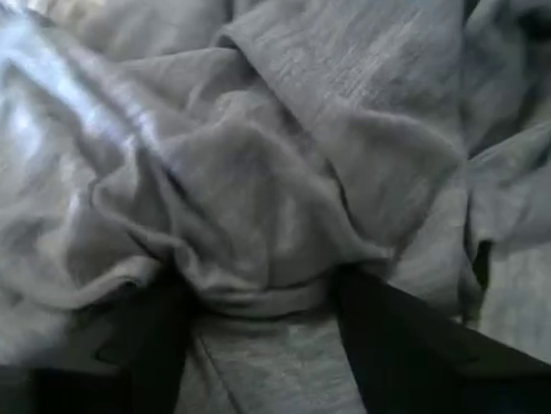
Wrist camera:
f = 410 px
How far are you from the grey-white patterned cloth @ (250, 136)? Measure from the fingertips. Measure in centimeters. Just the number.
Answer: 4.1
